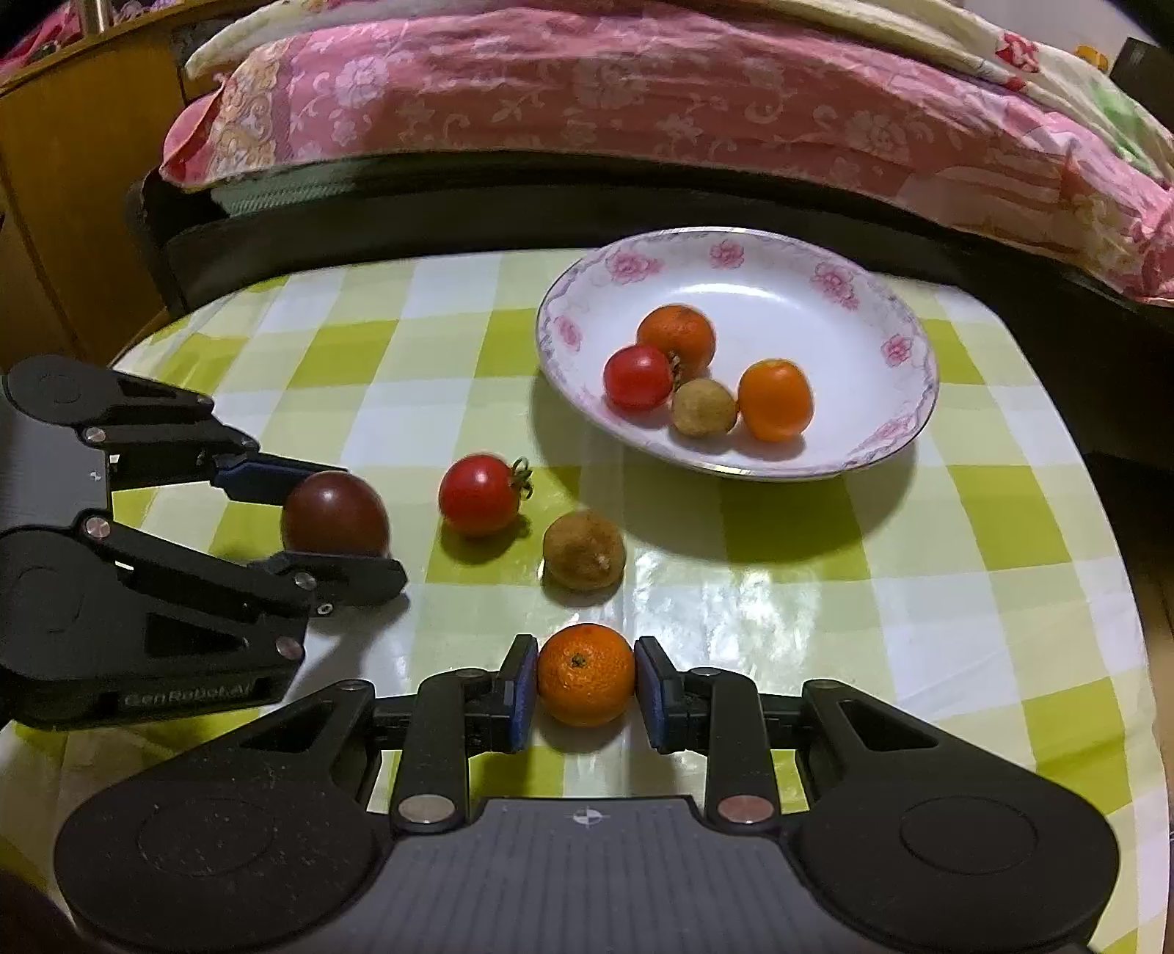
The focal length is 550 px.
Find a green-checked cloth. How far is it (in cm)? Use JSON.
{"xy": [955, 577], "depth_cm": 18.2}
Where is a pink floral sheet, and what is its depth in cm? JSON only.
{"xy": [650, 81], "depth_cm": 24.1}
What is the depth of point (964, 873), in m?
0.037
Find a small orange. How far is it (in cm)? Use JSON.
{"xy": [585, 664], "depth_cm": 13.5}
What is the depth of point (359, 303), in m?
0.308
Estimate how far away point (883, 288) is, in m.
0.237
